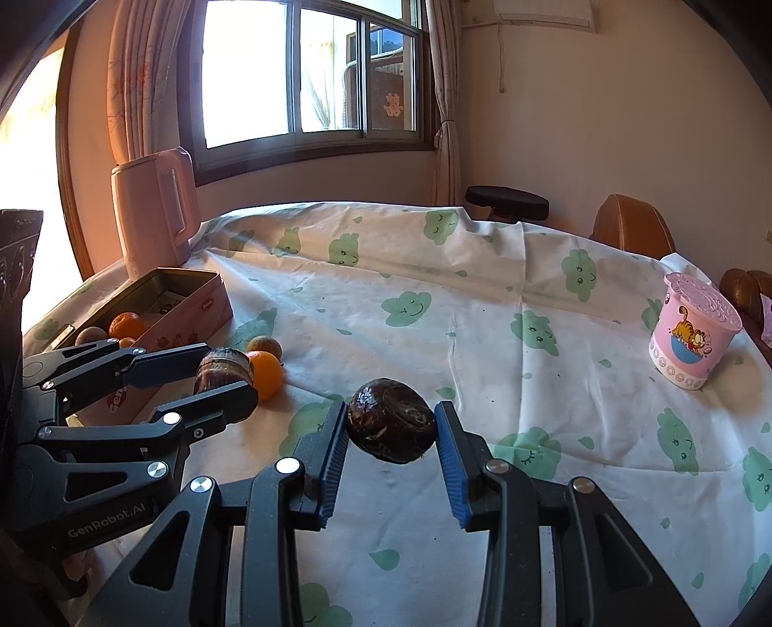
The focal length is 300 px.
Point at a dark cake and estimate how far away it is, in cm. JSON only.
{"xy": [391, 427], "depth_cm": 9.9}
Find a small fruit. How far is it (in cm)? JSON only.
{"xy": [264, 345], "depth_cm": 20.9}
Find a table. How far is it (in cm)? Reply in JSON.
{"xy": [434, 299], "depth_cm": 29.8}
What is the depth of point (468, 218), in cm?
35.0
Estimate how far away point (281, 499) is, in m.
0.063
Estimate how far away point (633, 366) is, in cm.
20.5
